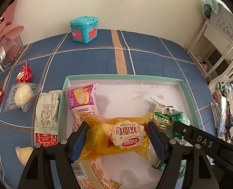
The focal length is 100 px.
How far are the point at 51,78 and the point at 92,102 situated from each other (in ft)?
0.488

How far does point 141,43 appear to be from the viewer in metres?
0.321

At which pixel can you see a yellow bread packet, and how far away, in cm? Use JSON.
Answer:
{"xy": [118, 140], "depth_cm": 8.7}

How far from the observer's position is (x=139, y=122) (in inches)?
4.16

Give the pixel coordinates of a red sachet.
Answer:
[24,72]

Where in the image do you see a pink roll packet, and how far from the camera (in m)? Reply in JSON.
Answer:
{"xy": [83, 101], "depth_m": 0.134}

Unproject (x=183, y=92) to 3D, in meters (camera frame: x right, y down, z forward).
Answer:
(0.186, -0.008, 0.215)

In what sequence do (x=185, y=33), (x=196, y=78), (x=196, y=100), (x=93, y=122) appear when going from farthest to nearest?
1. (x=185, y=33)
2. (x=196, y=78)
3. (x=196, y=100)
4. (x=93, y=122)

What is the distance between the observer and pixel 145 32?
37.6 centimetres

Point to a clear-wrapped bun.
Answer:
(22, 96)

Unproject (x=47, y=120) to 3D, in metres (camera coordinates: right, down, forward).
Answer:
(-0.118, 0.044, 0.128)

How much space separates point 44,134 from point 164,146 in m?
0.187

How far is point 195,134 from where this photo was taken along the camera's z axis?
93 millimetres

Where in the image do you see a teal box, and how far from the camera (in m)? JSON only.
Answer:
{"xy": [84, 29], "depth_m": 0.232}

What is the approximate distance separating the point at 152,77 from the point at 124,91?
7.2 centimetres

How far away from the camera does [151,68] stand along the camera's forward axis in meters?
0.257

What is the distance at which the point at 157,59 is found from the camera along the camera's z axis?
0.284 meters

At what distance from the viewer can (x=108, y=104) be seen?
18.6 cm

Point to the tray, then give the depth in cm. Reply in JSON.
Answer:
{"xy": [124, 76], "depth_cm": 19.5}

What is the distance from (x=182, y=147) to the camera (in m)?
0.060

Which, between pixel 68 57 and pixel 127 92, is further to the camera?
pixel 68 57

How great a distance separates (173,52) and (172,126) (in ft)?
1.166

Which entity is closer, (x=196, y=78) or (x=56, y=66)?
(x=56, y=66)
